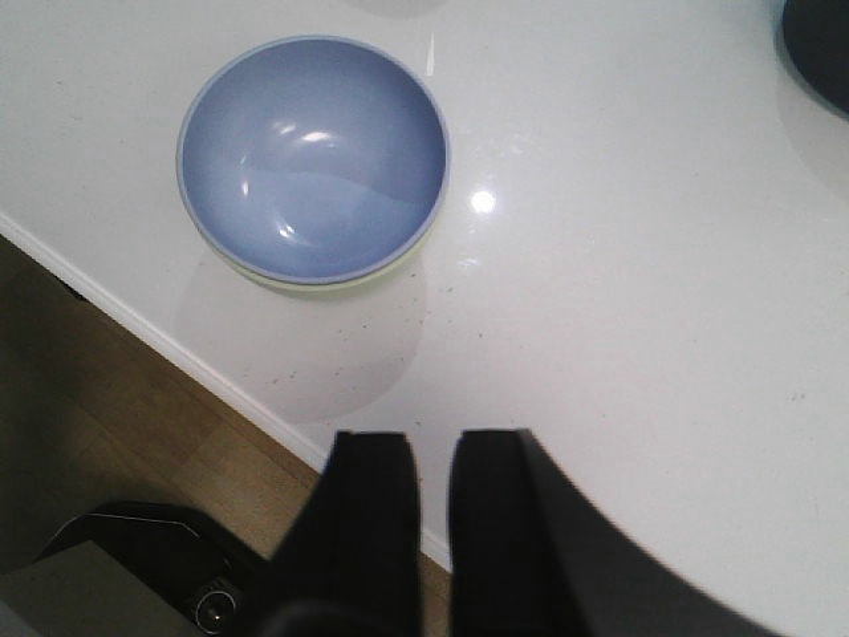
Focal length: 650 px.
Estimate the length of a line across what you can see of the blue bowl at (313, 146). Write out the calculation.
True span ≈ 13.2 cm
Edge pixels: (178, 161), (446, 161)
Span in the image = 446 - 178 = 268 px
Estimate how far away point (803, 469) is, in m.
0.345
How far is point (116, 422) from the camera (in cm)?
108.3
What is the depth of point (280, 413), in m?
0.346
